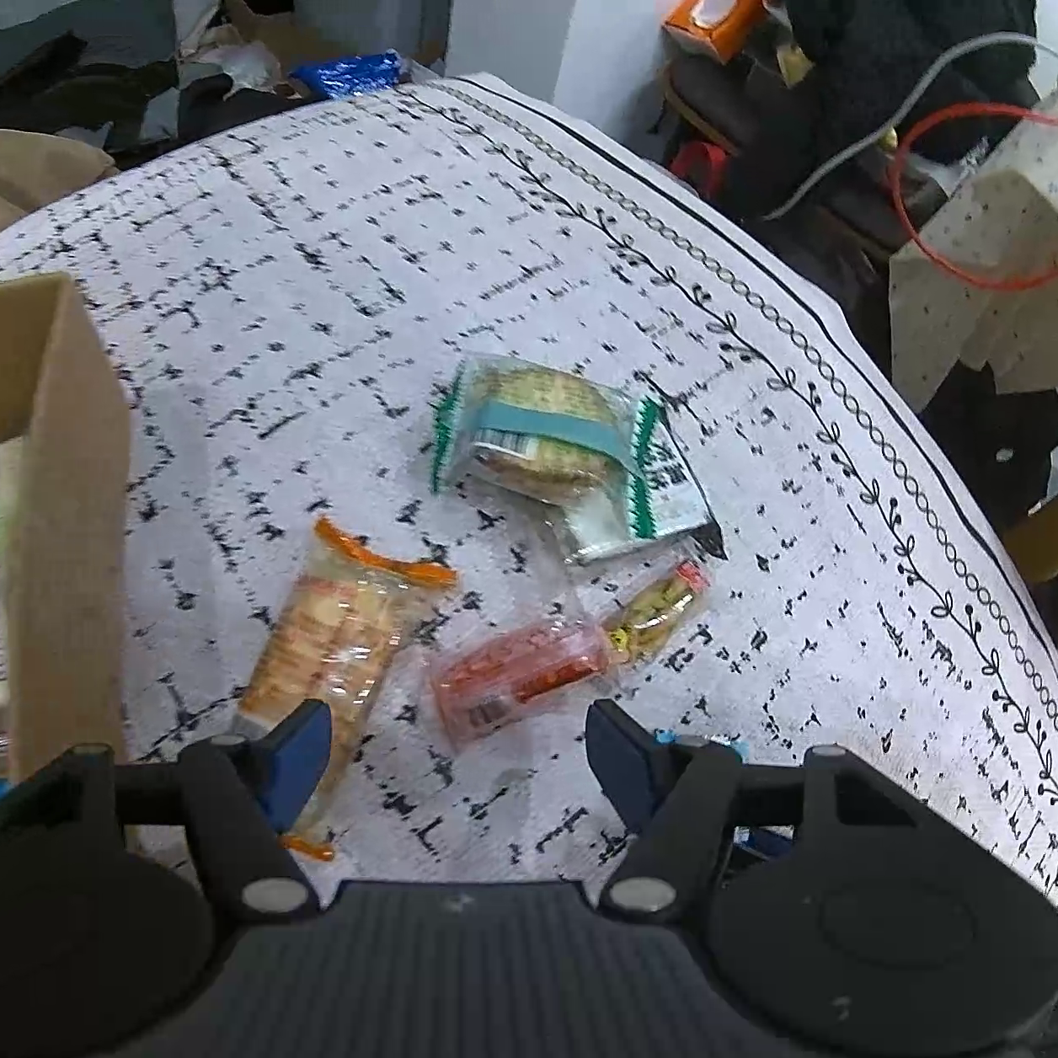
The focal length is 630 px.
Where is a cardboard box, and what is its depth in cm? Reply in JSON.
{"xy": [71, 472], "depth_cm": 15.6}
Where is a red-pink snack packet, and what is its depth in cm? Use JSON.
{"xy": [517, 679], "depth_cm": 18.4}
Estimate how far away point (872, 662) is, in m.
0.230
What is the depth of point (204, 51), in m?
1.164
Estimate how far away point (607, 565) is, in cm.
22.8
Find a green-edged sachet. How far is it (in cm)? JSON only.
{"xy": [652, 498], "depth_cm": 21.7}
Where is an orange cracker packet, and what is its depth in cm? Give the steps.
Position in the image: (332, 649)
Opposite edges: (257, 659), (371, 708)
Size in the image = √((371 − 257)² + (708 − 659)²) = 124 px
True size ≈ 3.8 cm
Depth = focal length × true size ÷ size in the image = 630 × 3.8 ÷ 124 = 19.3 cm
